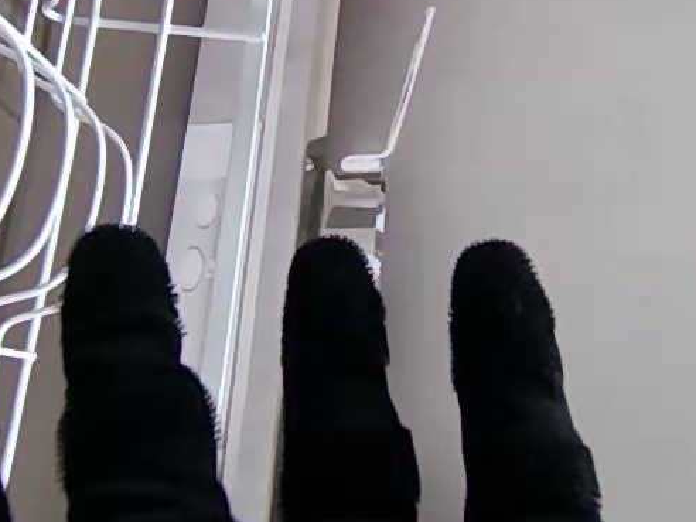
- What is the distance between the camera and the spot at pixel x=651, y=306?
- 25.1 inches.
- Which is farther from the spot the photo was taken from, the spot at pixel x=562, y=102 or the spot at pixel x=0, y=277?
- The spot at pixel x=562, y=102.
- Is it more than 6 inches from the camera to the spot at pixel x=9, y=293? True or false?
- True.
